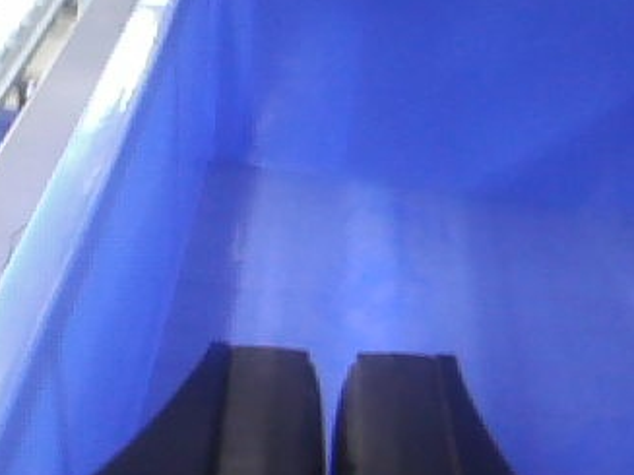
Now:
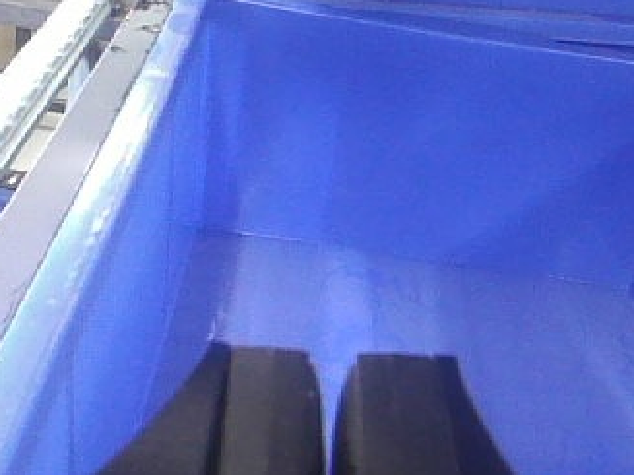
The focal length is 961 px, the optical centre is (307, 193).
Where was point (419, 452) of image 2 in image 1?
on the gripper
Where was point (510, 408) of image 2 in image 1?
[544, 355]
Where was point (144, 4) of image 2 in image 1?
out of view
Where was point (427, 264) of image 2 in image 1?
[455, 197]
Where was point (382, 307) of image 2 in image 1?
[407, 245]
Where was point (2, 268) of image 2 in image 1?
[1, 209]
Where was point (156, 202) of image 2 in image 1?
[159, 146]
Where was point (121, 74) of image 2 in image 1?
out of view
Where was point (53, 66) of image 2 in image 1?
out of view
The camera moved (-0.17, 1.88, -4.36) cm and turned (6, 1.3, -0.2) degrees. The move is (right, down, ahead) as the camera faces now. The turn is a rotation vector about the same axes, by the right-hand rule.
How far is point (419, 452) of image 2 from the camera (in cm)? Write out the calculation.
In image 1: it moves with the camera, so can't triangulate
Estimated depth ≈ 9.4 cm
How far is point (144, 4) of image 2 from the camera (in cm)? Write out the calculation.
In image 1: out of view, so can't triangulate
Estimated depth ≈ 103.2 cm
